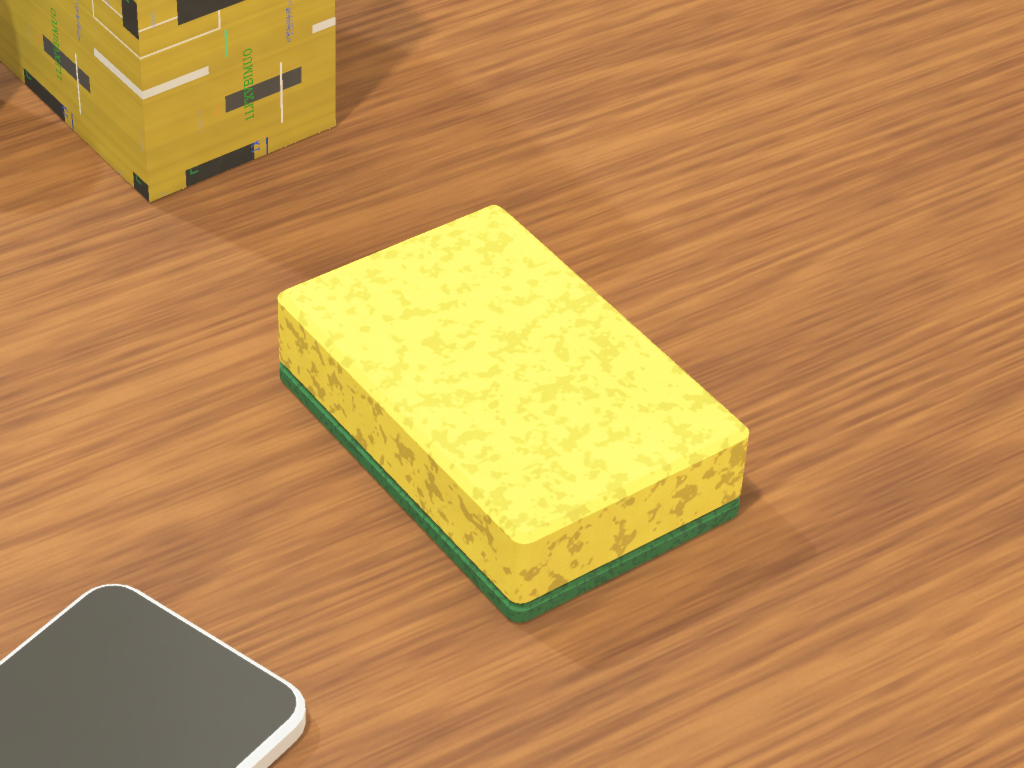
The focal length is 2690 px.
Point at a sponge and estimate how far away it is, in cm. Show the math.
Location: (510, 410)
Edge pixels: (401, 506), (611, 306)
Size in the image = sqrt((611 - 401)**2 + (506 - 306)**2) = 290 px
True size ~ 7.8 cm
Distance = focal length * true size / size in the image = 2690 * 7.8 / 290 = 72.4 cm
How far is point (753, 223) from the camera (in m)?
0.80
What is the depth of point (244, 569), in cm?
68.2
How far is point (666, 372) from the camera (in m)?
0.70
